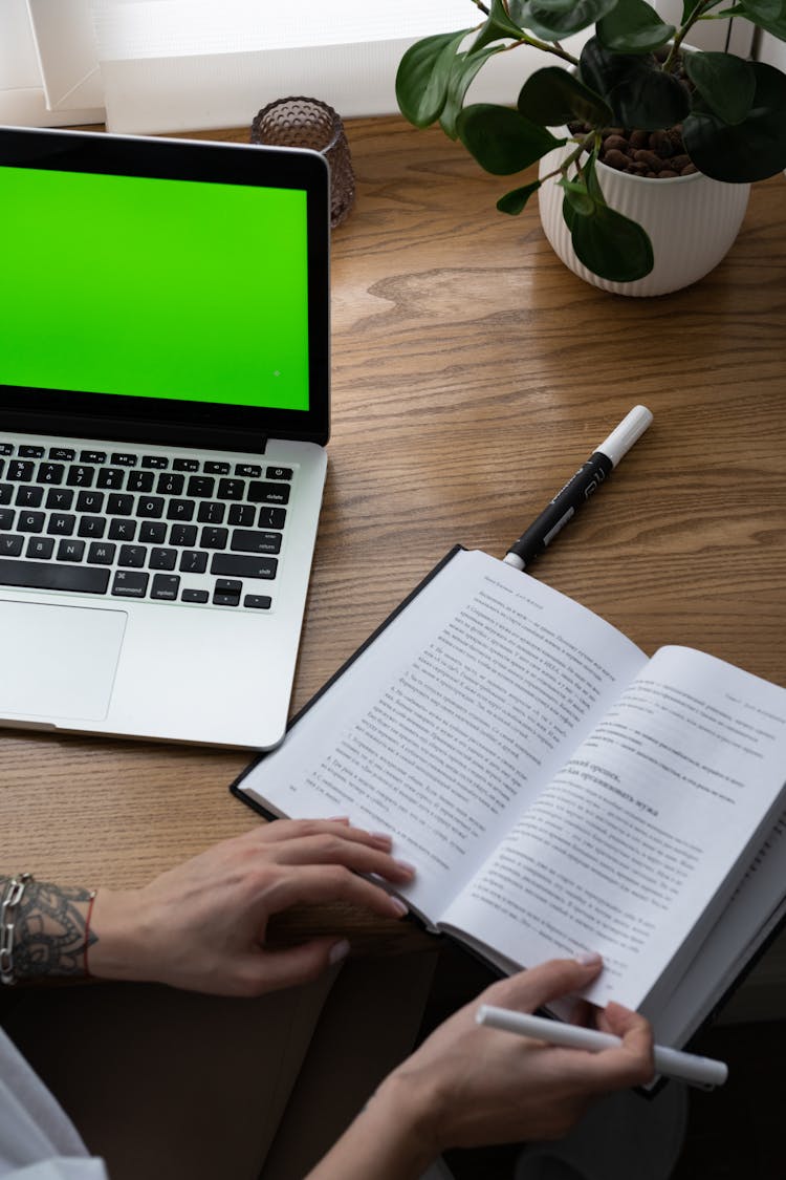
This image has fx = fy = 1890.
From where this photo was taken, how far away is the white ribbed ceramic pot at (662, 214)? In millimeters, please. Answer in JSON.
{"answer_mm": 1142}
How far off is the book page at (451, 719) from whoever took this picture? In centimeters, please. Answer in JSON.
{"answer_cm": 102.0}
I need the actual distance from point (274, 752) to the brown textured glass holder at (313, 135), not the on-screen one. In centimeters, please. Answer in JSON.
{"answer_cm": 43.9}
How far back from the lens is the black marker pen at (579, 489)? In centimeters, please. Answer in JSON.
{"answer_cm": 110.4}
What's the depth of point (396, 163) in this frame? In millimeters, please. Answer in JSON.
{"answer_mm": 1298}
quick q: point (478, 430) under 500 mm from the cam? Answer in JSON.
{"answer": false}
